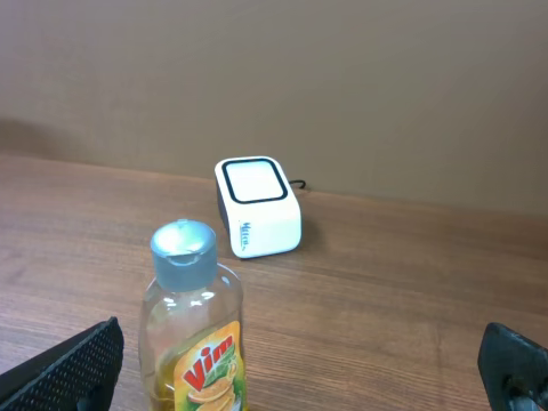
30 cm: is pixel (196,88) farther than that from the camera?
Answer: Yes
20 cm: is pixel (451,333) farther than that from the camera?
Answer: Yes
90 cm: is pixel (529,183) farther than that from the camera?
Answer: No
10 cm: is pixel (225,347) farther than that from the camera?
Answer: Yes
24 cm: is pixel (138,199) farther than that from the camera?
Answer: Yes
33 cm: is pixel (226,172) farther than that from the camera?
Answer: Yes
